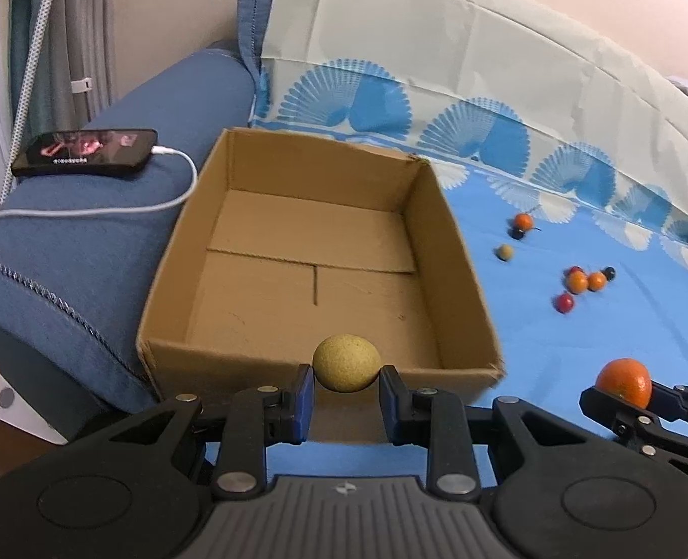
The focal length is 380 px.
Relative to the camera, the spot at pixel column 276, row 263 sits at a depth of 450mm.
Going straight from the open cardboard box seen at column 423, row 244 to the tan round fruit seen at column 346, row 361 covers 357mm.
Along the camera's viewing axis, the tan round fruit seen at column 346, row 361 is 143mm out.
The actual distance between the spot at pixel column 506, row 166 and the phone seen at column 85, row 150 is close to 817mm.
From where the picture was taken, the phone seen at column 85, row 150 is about 293mm away.
